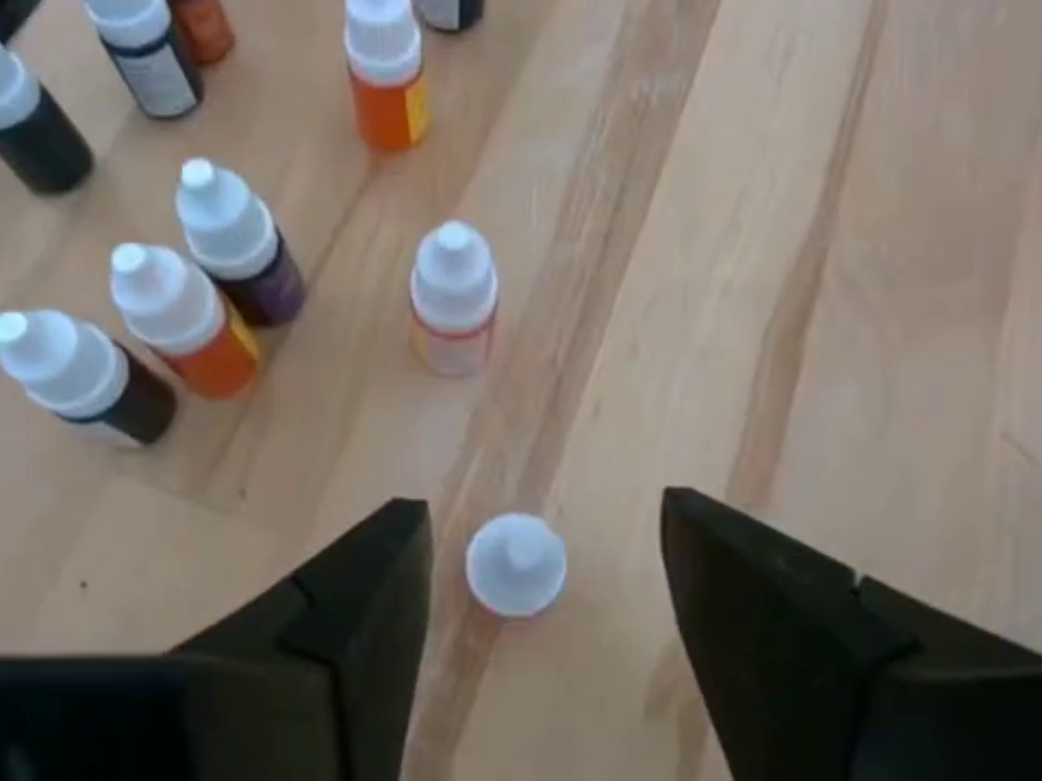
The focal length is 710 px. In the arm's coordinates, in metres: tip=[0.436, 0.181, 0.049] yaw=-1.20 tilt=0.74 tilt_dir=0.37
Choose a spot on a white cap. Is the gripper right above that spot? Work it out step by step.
White cap: pixel (517, 565)
Where the gripper would land: (537, 540)
Gap right in the image ≈ -0.004 m
Gap up in the image ≈ -0.005 m
Image right, in the arm's axes = (cos(yaw), sin(yaw)) = (cos(-1.20), sin(-1.20)) = (0.362, -0.932)
Image up, in the arm's axes = (-sin(yaw), cos(yaw)) = (0.932, 0.362)
Move = gap right * image right + gap up * image up = -0.004 * (0.362, -0.932) + (-0.005) * (0.932, 0.362) = (-0.006, 0.002) m
Goal = tip + move = (0.436, 0.181) + (-0.006, 0.002) = (0.430, 0.183) m
Length of the move = sqrt((-0.006)^2 + 0.002^2) = 0.006 m
Lined up (within 0.02 m)? 0.006 < 0.02, so yes
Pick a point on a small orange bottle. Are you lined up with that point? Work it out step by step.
Small orange bottle: pixel (387, 87)
Where the gripper would land: (537, 540)
Gap right in the image ≈ -0.032 m
Gap up in the image ≈ 0.105 m
Image right, in the arm's axes = (cos(yaw), sin(yaw)) = (cos(-1.20), sin(-1.20)) = (0.362, -0.932)
Image up, in the arm's axes = (-sin(yaw), cos(yaw)) = (0.932, 0.362)
Move = gap right * image right + gap up * image up = -0.032 * (0.362, -0.932) + 0.105 * (0.932, 0.362) = (0.086, 0.068) m
Goal = tip + move = (0.436, 0.181) + (0.086, 0.068) = (0.522, 0.249) m
Length of the move = sqrt(0.086^2 + 0.068^2) = 0.110 m
Lined up (within 0.02 m)? 0.110 >= 0.02, so no
